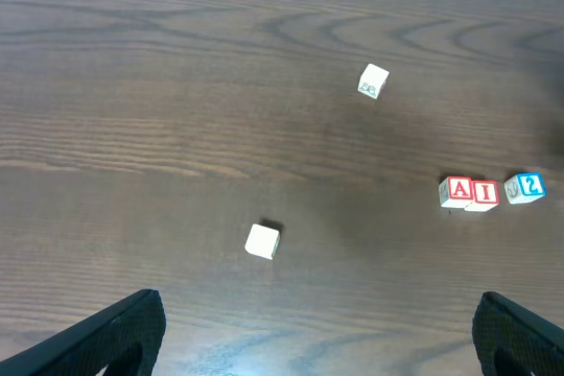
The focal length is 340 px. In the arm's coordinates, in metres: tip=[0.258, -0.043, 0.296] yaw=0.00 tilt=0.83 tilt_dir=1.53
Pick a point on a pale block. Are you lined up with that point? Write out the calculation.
Pale block: pixel (263, 236)
Spot straight below the gripper: (301, 317)
Offset right in the image: about -0.045 m
Offset up in the image: about 0.085 m
Image right, in the arm's axes = (cos(yaw), sin(yaw)) = (cos(0.00), sin(0.00)) = (1.000, 0.000)
Image up, in the arm's axes = (-sin(yaw), cos(yaw)) = (0.000, 1.000)
Move = offset right * image right + offset up * image up = -0.045 * (1.000, 0.000) + 0.085 * (0.000, 1.000) = (-0.045, 0.085) m
New position = tip + move = (0.258, -0.043) + (-0.045, 0.085) = (0.213, 0.042) m
Length of the move = sqrt((-0.045)^2 + 0.085^2) = 0.096 m
Lined up (within 0.02 m)? 0.096 >= 0.02, so no
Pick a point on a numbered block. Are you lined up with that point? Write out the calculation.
Numbered block: pixel (455, 193)
Spot straight below the gripper: (301, 317)
Offset right in the image: about 0.181 m
Offset up in the image: about 0.140 m
Image right, in the arm's axes = (cos(yaw), sin(yaw)) = (cos(0.00), sin(0.00)) = (1.000, 0.000)
Image up, in the arm's axes = (-sin(yaw), cos(yaw)) = (0.000, 1.000)
Move = offset right * image right + offset up * image up = 0.181 * (1.000, 0.000) + 0.140 * (0.000, 1.000) = (0.181, 0.140) m
New position = tip + move = (0.258, -0.043) + (0.181, 0.140) = (0.439, 0.097) m
Length of the move = sqrt(0.181^2 + 0.140^2) = 0.229 m
Lined up (within 0.02 m)? 0.229 >= 0.02, so no
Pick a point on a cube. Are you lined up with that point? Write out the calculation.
Cube: pixel (525, 187)
Spot straight below the gripper: (301, 317)
Offset right in the image: about 0.268 m
Offset up in the image: about 0.148 m
Image right, in the arm's axes = (cos(yaw), sin(yaw)) = (cos(0.00), sin(0.00)) = (1.000, 0.000)
Image up, in the arm's axes = (-sin(yaw), cos(yaw)) = (0.000, 1.000)
Move = offset right * image right + offset up * image up = 0.268 * (1.000, 0.000) + 0.148 * (0.000, 1.000) = (0.268, 0.148) m
New position = tip + move = (0.258, -0.043) + (0.268, 0.148) = (0.526, 0.105) m
Length of the move = sqrt(0.268^2 + 0.148^2) = 0.306 m
Lined up (within 0.02 m)? 0.306 >= 0.02, so no
